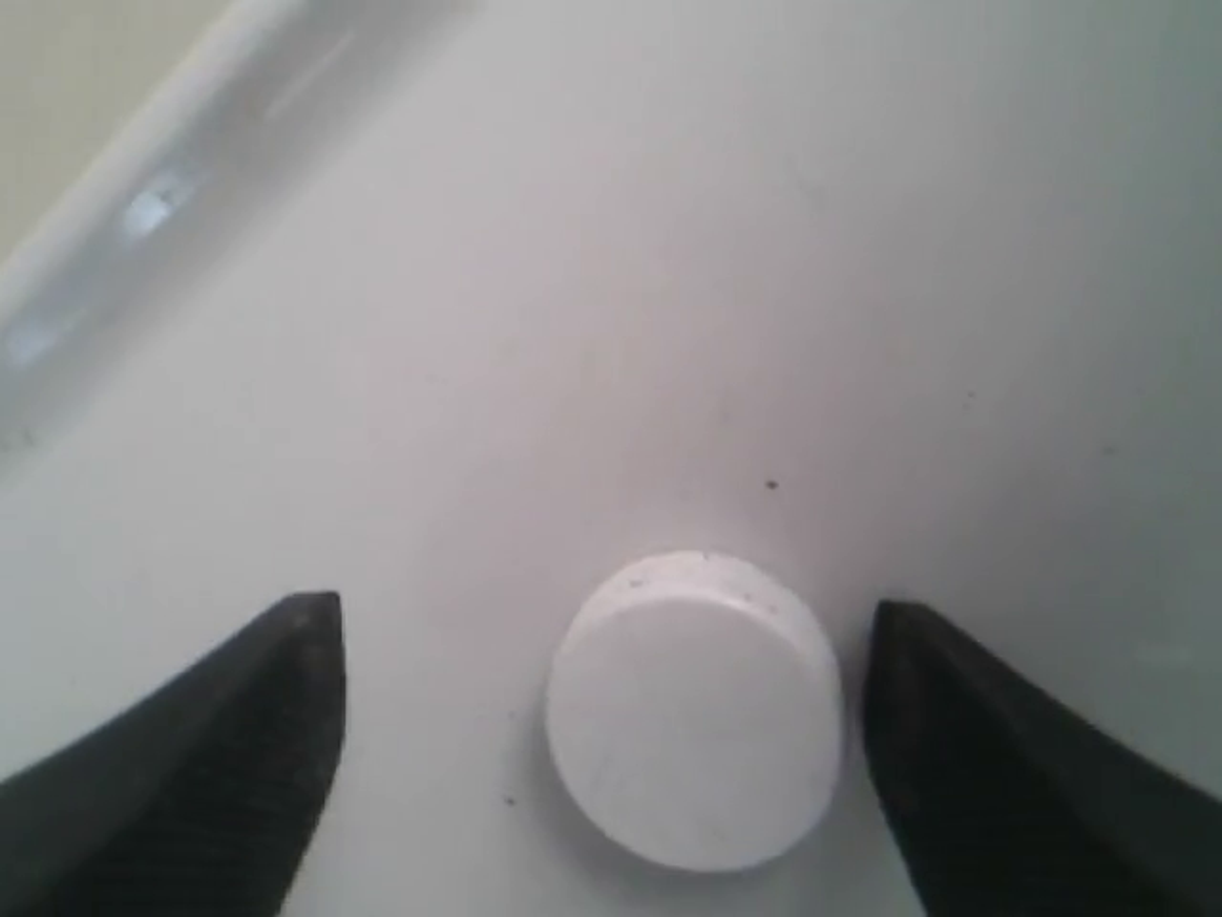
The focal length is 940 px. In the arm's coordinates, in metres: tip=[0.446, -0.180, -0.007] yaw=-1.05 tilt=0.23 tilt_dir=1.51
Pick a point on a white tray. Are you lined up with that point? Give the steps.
White tray: pixel (575, 287)
Going straight down, the gripper lands at: (629, 642)
Gap right in the picture ~ -0.011 m
Gap up in the picture ~ 0.045 m
Picture right, in the arm's axes = (cos(yaw), sin(yaw)) = (cos(-1.05), sin(-1.05)) = (0.498, -0.867)
Picture up, in the arm's axes = (-sin(yaw), cos(yaw)) = (0.867, 0.498)
Move = gap right * picture right + gap up * picture up = -0.011 * (0.498, -0.867) + 0.045 * (0.867, 0.498) = (0.034, 0.032) m
Target = tip + move = (0.446, -0.180) + (0.034, 0.032) = (0.480, -0.148) m
Length of the move = sqrt(0.034**2 + 0.032**2) = 0.047 m
Lined up (within 0.02 m)? 0.047 >= 0.02, so no
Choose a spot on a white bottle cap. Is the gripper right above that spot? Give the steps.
White bottle cap: pixel (692, 713)
Going straight down, the gripper lands at: (629, 642)
Gap right in the picture ~ 0.008 m
Gap up in the picture ~ -0.010 m
Picture right, in the arm's axes = (cos(yaw), sin(yaw)) = (cos(-1.05), sin(-1.05)) = (0.498, -0.867)
Picture up, in the arm's axes = (-sin(yaw), cos(yaw)) = (0.867, 0.498)
Move = gap right * picture right + gap up * picture up = 0.008 * (0.498, -0.867) + (-0.010) * (0.867, 0.498) = (-0.005, -0.012) m
Target = tip + move = (0.446, -0.180) + (-0.005, -0.012) = (0.441, -0.192) m
Length of the move = sqrt((-0.005)**2 + (-0.012)**2) = 0.013 m
Lined up (within 0.02 m)? 0.013 < 0.02, so yes
